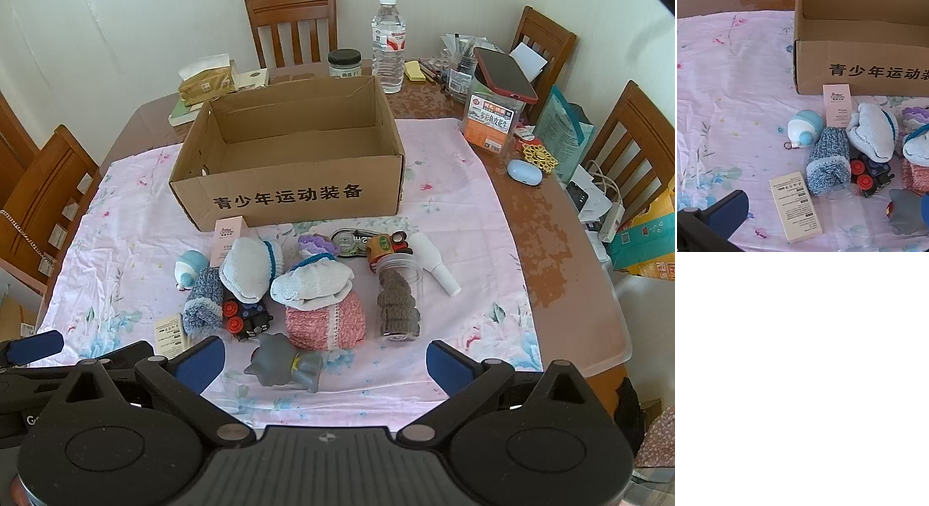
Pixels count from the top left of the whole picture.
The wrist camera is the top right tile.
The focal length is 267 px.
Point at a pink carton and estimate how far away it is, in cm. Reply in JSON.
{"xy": [837, 104], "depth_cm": 36.7}
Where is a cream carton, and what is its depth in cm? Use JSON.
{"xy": [795, 206], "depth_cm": 28.9}
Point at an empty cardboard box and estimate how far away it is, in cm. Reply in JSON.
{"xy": [888, 69], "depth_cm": 36.6}
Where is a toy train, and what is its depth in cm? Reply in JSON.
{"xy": [872, 174], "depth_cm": 31.5}
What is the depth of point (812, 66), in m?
0.358
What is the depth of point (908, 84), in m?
0.395
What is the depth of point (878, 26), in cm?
52.1
